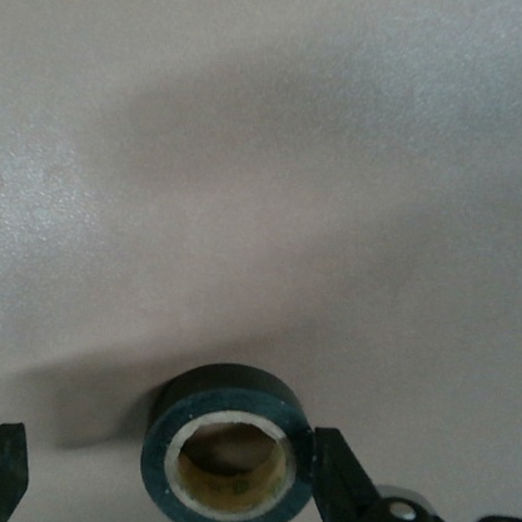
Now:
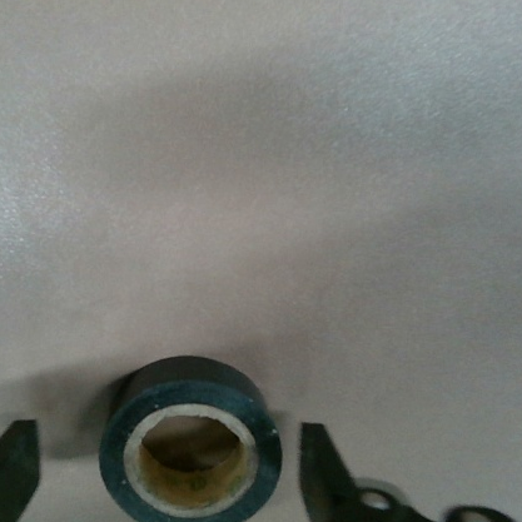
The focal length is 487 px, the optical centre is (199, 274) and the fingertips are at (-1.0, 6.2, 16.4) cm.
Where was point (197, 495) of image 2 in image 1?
[240, 498]
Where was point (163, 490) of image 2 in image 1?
[206, 495]
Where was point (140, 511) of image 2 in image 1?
[186, 518]
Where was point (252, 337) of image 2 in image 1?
[283, 333]
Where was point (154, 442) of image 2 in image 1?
[194, 449]
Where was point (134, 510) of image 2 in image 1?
[180, 517]
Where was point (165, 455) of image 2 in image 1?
[206, 460]
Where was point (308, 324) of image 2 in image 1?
[336, 319]
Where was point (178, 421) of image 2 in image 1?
[214, 427]
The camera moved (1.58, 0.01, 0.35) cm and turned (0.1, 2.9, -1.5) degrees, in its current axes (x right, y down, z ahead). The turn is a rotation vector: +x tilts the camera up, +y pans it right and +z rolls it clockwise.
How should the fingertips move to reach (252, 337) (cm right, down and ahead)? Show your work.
Match in image 1: (283, 333)
Lens distortion: small
Without the rotation = (283, 333) rotated by (-0.1, -2.9, 1.5) degrees = (256, 335)
Shift in x = 256 - 252 = 4 px, too small to triangulate
Depth by eye ≈ 15.2 cm
Right of the camera = (x - centre x) · depth / focal length = (252 - 199) · 15.2 / 487 = 1.7 cm
Down from the camera = (y - centre y) · depth / focal length = (337 - 274) · 15.2 / 487 = 2.0 cm
Offset = (right, down, depth) - fingertips = (1.7, 2.0, 15.2) - (-1.0, 6.2, 16.4) = (2.7, -4.2, -1.2) cm
Between the fingers? no
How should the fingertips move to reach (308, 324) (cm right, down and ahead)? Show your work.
Match in image 1: (336, 319)
Lens distortion: small
Without the rotation = (336, 319) rotated by (-0.1, -2.9, 1.5) degrees = (309, 322)
Shift in y = 322 - 324 = -2 px, too small to triangulate
Depth by eye ≈ 15.1 cm
Right of the camera = (x - centre x) · depth / focal length = (308 - 199) · 15.1 / 487 = 3.4 cm
Down from the camera = (y - centre y) · depth / focal length = (324 - 274) · 15.1 / 487 = 1.6 cm
Offset = (right, down, depth) - fingertips = (3.4, 1.6, 15.1) - (-1.0, 6.2, 16.4) = (4.4, -4.6, -1.3) cm
Between the fingers? no
